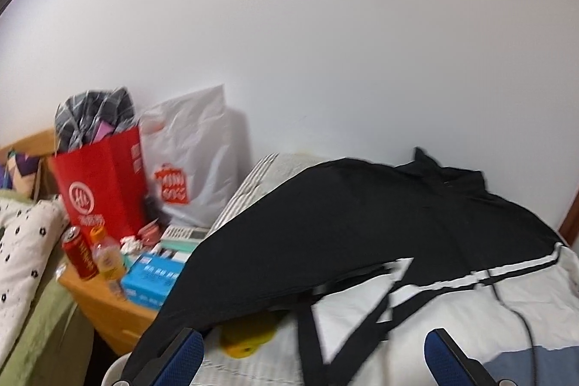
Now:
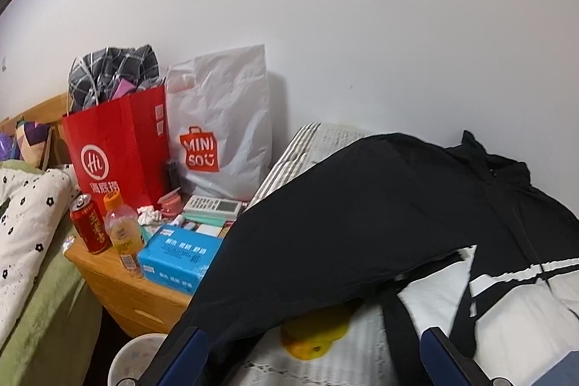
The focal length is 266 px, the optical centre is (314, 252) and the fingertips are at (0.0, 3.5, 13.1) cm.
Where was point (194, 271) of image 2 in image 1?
[167, 293]
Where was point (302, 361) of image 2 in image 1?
[235, 359]
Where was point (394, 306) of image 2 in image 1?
[307, 315]
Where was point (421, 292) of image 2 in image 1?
[333, 303]
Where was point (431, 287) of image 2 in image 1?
[345, 299]
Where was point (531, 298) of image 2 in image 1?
[461, 304]
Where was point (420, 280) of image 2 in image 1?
[337, 293]
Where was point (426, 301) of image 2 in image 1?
[335, 311]
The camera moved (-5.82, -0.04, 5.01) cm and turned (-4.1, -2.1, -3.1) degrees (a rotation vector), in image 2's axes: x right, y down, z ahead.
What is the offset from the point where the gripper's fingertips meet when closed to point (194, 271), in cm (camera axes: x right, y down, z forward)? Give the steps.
Match in image 1: (167, 293)
Lens distortion: too large to triangulate
Estimated depth: about 33.6 cm
Right of the camera: about -16.5 cm
Down from the camera: about 2.5 cm
From the fingertips = (right, down, depth) - fingertips = (-16.5, 2.5, 33.6) - (0.0, 3.5, 13.1) = (-16.5, -1.0, 20.5) cm
Between the fingers? no
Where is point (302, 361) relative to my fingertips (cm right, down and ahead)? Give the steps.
Match in image 1: (235, 359)
Lens distortion: too large to triangulate
Estimated depth: about 17.1 cm
Right of the camera: about -0.8 cm
Down from the camera: about 7.4 cm
From the fingertips = (right, down, depth) - fingertips = (-0.8, 7.4, 17.1) - (0.0, 3.5, 13.1) = (-0.8, 3.9, 4.0) cm
Between the fingers? no
